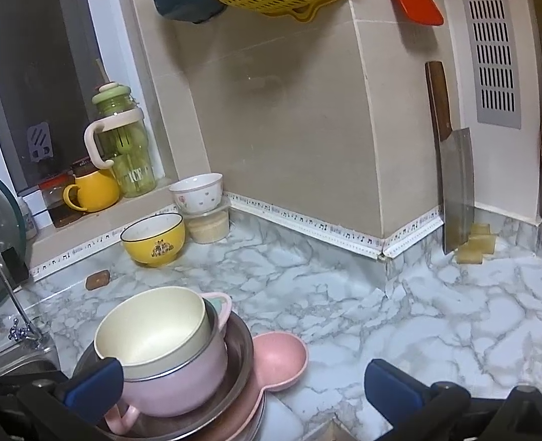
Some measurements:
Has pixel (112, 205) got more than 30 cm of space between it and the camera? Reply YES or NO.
YES
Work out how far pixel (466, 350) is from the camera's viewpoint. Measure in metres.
0.367 m
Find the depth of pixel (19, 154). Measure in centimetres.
68.5 cm
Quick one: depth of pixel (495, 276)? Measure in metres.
0.483 m
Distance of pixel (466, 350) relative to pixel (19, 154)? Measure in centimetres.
88.8 cm
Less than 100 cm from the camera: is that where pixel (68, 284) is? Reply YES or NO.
YES
